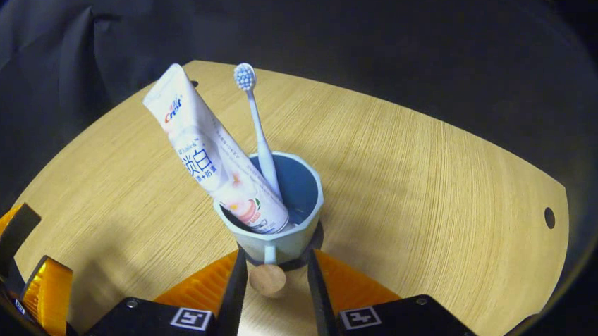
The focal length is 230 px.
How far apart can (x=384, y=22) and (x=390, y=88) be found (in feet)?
0.424

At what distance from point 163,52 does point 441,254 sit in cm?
77.7

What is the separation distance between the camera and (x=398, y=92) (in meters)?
0.335

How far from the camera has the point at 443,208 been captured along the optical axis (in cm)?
23.9

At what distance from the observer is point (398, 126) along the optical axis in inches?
13.12

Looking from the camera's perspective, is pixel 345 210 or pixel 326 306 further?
pixel 345 210

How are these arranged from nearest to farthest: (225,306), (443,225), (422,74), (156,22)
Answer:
(225,306) → (443,225) → (422,74) → (156,22)

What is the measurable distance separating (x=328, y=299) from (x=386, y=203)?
185mm

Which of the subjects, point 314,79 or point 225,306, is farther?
point 314,79

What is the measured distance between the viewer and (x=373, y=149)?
0.989 ft

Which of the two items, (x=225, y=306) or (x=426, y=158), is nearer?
(x=225, y=306)

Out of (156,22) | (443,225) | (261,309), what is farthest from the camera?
(156,22)

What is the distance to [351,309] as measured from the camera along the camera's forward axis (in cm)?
7.2

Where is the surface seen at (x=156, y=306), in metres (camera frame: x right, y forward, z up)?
(-0.053, 0.060, -0.064)

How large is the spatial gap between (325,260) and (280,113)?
0.279m

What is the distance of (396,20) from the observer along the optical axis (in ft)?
0.749

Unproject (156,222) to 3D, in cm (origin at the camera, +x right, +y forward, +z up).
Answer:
(-16.7, 22.4, -7.7)

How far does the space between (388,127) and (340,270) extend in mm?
278

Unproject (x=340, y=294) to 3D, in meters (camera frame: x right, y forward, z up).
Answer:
(0.021, 0.091, -0.068)

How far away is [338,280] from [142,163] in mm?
325

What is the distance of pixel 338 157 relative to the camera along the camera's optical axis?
293 mm

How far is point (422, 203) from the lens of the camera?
9.70 inches

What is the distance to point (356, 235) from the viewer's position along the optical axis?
22.4cm
